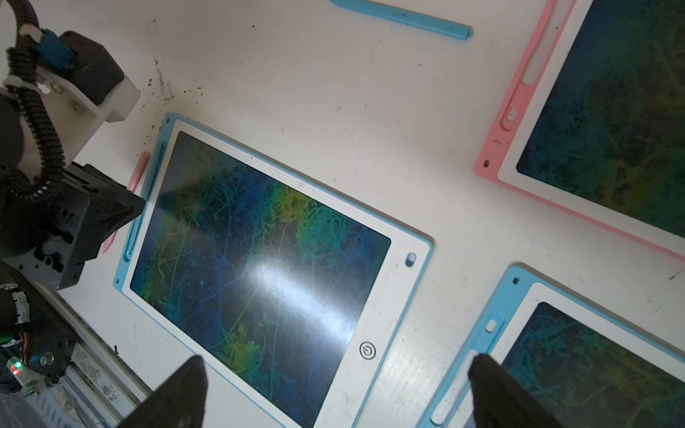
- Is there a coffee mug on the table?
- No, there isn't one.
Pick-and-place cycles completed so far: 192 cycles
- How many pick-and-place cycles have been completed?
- 192 cycles
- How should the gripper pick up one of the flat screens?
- Hold it gently by the edges of its frame and avoid pressing on the screen.
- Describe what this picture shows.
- Three drawing tablets with dark, colorful screens and blue or pink frames lie on a white surface, with a blue stylus nearby and part of a robot at the left.
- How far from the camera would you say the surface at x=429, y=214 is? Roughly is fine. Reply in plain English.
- Around 9 inches.
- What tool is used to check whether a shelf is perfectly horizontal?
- A spirit level
